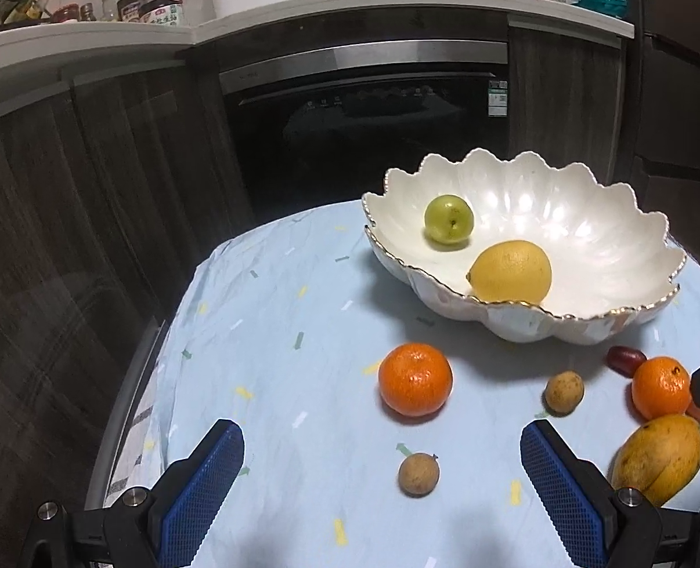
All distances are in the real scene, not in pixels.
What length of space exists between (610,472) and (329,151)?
2.378 feet

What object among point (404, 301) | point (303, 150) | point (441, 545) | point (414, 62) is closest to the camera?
point (441, 545)

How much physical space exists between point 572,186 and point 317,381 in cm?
34.3

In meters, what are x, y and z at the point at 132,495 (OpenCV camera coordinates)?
(-0.054, 0.048, 0.063)

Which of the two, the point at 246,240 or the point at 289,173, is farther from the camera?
the point at 289,173

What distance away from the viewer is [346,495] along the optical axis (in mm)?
169

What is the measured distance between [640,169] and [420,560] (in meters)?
0.955

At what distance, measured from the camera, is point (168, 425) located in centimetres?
21.6

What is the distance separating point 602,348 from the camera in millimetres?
218

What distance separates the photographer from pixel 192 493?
0.070m

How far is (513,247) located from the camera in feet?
0.766

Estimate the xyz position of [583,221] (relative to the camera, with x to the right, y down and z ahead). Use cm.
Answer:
(25.2, -7.6, 32.7)

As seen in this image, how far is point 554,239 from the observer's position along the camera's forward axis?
1.096 ft

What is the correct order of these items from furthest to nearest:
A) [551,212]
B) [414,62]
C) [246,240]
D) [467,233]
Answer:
[414,62] > [246,240] > [551,212] > [467,233]

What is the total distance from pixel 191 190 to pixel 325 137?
296 millimetres

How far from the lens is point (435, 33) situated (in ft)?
1.872

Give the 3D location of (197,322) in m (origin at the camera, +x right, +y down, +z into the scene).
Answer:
(-0.139, 0.032, 0.301)

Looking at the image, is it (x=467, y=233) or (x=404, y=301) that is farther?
(x=467, y=233)

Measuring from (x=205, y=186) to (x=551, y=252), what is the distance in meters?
0.604

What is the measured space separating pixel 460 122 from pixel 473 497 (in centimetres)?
72.6

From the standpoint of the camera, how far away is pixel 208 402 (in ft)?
0.758

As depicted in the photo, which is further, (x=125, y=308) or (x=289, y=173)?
(x=289, y=173)

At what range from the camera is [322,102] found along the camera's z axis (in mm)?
657
